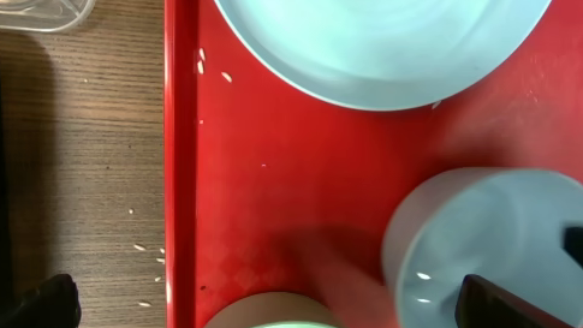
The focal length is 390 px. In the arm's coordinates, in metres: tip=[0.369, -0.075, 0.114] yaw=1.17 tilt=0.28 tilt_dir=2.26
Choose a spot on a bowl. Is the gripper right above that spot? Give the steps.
Bowl: pixel (480, 222)
Spot straight below the gripper: (240, 173)
Error right in the picture ≈ 0.143 m
Error up in the picture ≈ -0.033 m
Picture right, in the arm's axes = (cos(yaw), sin(yaw)) = (cos(1.17), sin(1.17)) = (0.390, 0.921)
Picture up, in the arm's axes = (-sin(yaw), cos(yaw)) = (-0.921, 0.390)
Move = error right × picture right + error up × picture up = 0.143 × (0.390, 0.921) + (-0.033) × (-0.921, 0.390) = (0.086, 0.119) m
Target = tip + move = (0.369, -0.075) + (0.086, 0.119) = (0.455, 0.044) m
Distance to move = √(0.086² + 0.119²) = 0.147 m
Lined up (within 0.02 m)? 0.147 ≥ 0.02, so no
